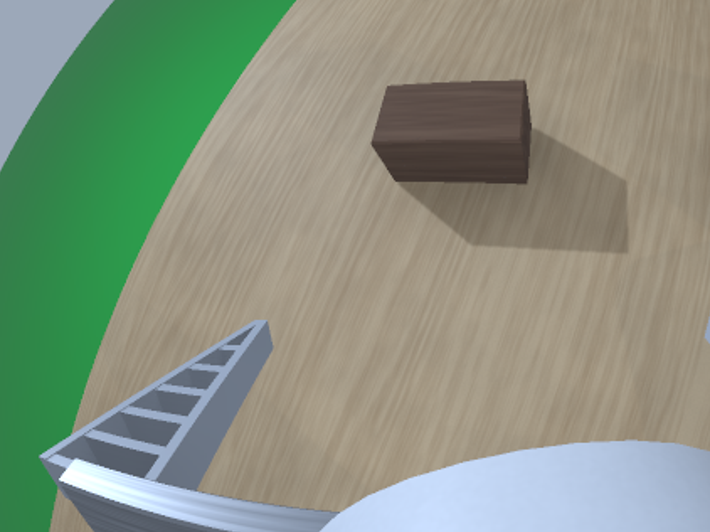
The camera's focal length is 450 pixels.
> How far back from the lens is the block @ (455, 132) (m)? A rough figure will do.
0.21 metres from the camera.
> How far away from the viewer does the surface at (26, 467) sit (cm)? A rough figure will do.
Its depth is about 171 centimetres.
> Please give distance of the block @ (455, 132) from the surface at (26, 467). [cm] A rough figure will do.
They're about 250 centimetres apart.
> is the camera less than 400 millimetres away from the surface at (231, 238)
yes
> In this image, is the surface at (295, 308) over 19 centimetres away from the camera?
yes
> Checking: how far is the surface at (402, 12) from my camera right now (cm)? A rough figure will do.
About 31 centimetres from the camera.
